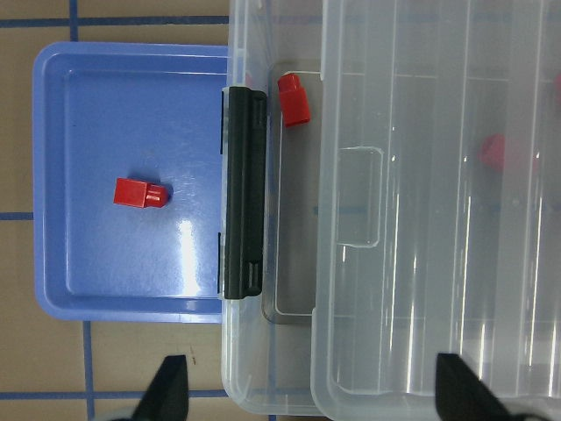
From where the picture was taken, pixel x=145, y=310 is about 500 mm away.
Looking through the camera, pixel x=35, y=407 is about 527 mm away.
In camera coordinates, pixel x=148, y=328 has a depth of 521 mm.
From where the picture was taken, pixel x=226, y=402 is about 528 mm away.
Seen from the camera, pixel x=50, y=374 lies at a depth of 525 mm.
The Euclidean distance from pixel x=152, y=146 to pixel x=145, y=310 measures 204 mm.
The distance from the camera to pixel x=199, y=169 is 510 mm.
